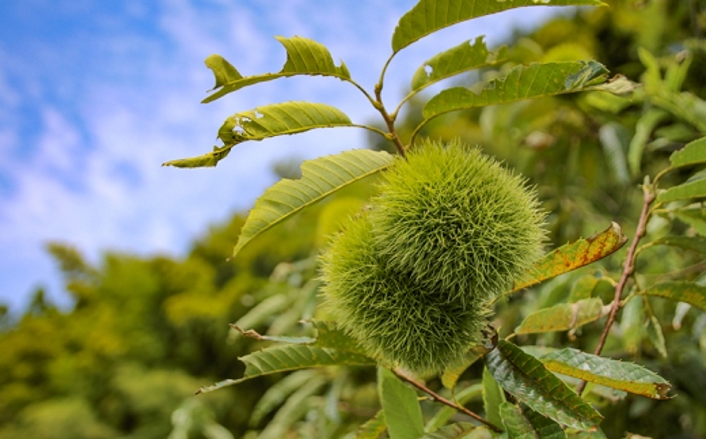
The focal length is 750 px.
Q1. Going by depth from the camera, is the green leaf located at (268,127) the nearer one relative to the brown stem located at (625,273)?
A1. Yes.

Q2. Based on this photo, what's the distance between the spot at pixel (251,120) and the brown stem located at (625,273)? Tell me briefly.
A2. 199 millimeters or so.

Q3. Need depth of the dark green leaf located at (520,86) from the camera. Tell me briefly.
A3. Roughly 300 millimeters from the viewpoint.

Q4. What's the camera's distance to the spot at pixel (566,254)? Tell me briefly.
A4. The camera is 320 millimeters from the spot at pixel (566,254).

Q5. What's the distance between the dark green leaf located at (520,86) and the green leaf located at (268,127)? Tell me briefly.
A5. The distance is about 101 millimeters.

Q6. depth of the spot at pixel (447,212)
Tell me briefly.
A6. 290 millimeters, roughly.

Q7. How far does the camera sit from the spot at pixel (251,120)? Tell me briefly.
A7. Around 286 millimeters.

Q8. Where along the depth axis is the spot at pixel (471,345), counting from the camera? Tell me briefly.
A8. Maybe 308 millimeters.

